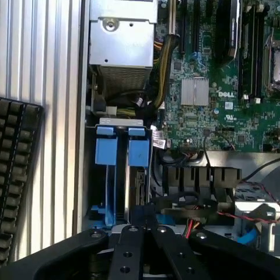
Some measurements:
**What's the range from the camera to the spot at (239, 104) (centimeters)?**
39.0 cm

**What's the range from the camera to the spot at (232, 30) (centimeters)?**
31.7 cm

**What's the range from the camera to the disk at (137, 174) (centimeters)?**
24.2 cm

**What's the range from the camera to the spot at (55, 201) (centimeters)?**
38.7 cm

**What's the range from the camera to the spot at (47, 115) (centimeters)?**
38.4 cm

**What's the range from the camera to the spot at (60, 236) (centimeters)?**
38.9 cm

